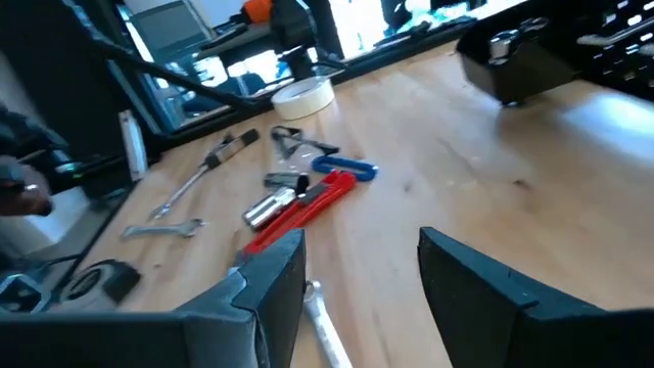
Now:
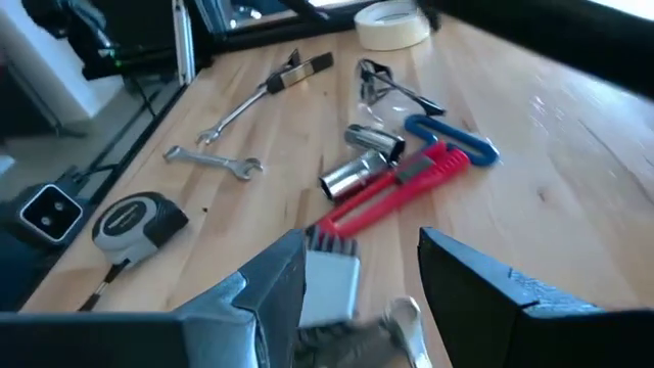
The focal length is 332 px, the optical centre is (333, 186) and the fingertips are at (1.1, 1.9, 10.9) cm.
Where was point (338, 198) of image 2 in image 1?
[259, 228]
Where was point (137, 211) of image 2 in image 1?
[95, 276]
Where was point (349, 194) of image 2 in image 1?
[268, 223]
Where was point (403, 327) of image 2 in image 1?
[306, 300]
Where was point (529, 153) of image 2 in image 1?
[399, 163]
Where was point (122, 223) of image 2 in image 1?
[82, 288]
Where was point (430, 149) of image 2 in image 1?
[327, 177]
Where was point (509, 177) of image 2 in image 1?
[385, 183]
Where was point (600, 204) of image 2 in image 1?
[443, 185]
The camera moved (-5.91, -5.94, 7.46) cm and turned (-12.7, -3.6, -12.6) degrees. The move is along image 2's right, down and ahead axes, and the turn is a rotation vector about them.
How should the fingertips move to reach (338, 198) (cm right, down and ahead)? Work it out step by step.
In image 1: (259, 228)
Lens distortion: small
Corrected for the turn = (259, 228) rotated by (12.7, 3.6, 12.6) degrees = (281, 140)
Parallax in y = 140 - 198 = -58 px
Pixels from centre = 140 - 186 = -46 px
Depth = (focal length * move down - pixels from centre * move ahead) / parallax = (332 * (-5.94) - (-46) * 7.46) / (-58) = (-1972.08 - (-343.16)) / (-58) = -1628.92 / (-58) = 28.1 cm
Right of the camera = (x - centre x) * depth / focal length = (338 - 333) * 28.1 / 332 = 0.4 cm
Down from the camera = (y - centre y) * depth / focal length = (198 - 186) * 28.1 / 332 = 1.0 cm
Offset = (right, down, depth) - fingertips = (0.4, 1.0, 28.1) - (1.1, 1.9, 10.9) = (-0.7, -0.9, 17.2) cm
Is that point where the fingertips would close? no
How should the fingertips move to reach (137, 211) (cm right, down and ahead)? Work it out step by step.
In image 1: (95, 276)
Lens distortion: small
Corrected for the turn = (95, 276) rotated by (12.7, 3.6, 12.6) degrees = (124, 151)
Parallax in y = 151 - 211 = -60 px
Pixels from centre = 151 - 186 = -35 px
Depth = (focal length * move down - pixels from centre * move ahead) / parallax = (332 * (-5.94) - (-35) * 7.46) / (-60) = (-1972.08 - (-261.1)) / (-60) = -1710.98 / (-60) = 28.5 cm
Right of the camera ~ -17.0 cm
Down from the camera ~ 2.1 cm
Offset = (right, down, depth) - fingertips = (-17.0, 2.1, 28.5) - (1.1, 1.9, 10.9) = (-18.1, 0.2, 17.6) cm
Is that point where the fingertips would close? no
